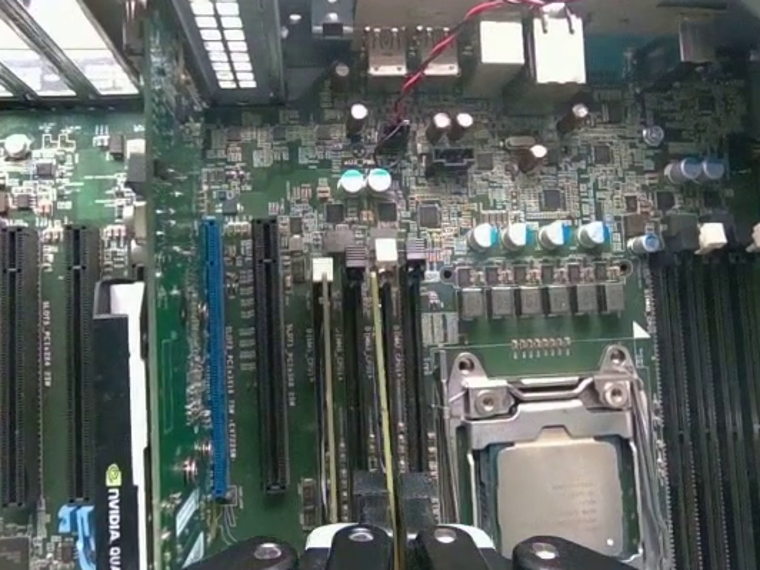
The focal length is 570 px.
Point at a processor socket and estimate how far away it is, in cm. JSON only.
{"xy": [559, 479], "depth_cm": 19.2}
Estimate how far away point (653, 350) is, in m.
0.206
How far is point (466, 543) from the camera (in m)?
0.112
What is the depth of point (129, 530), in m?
0.121
